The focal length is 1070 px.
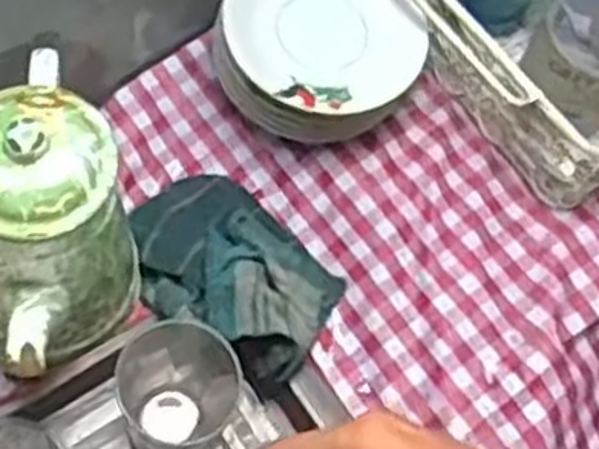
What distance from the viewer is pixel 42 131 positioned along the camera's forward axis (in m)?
0.577

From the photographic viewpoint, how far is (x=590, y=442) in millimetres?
807

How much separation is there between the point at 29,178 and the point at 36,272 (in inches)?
2.88

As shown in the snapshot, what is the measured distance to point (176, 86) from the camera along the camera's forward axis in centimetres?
83.1

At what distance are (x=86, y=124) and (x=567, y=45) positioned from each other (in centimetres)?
34.5

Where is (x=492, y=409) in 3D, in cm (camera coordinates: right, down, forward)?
(12.7, 12.2, 75.4)

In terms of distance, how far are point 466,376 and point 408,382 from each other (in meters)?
0.039

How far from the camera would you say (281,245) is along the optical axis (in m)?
0.771

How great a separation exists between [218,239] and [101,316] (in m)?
0.098

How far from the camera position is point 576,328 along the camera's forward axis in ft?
2.590

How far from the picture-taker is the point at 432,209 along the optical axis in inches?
31.62

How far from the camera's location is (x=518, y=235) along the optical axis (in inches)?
31.81

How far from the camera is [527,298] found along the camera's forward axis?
0.787 meters

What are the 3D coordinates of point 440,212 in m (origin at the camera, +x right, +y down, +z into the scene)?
(0.102, -0.010, 0.803)

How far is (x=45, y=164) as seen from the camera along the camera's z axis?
1.893 ft

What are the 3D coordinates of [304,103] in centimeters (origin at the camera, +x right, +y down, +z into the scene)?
(0.3, -8.4, 74.3)
